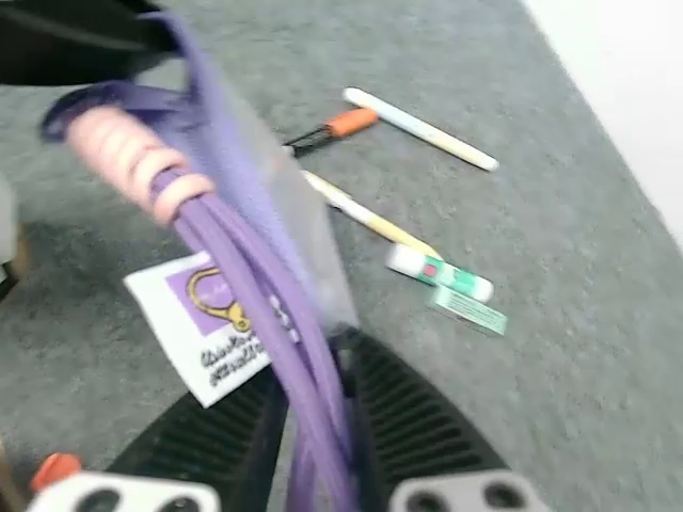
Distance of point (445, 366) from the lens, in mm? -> 351 mm
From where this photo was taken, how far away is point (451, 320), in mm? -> 364 mm
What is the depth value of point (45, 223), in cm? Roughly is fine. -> 29 cm
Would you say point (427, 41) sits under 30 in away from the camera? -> Yes
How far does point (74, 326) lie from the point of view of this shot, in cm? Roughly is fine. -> 28 cm
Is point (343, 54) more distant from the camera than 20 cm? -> Yes
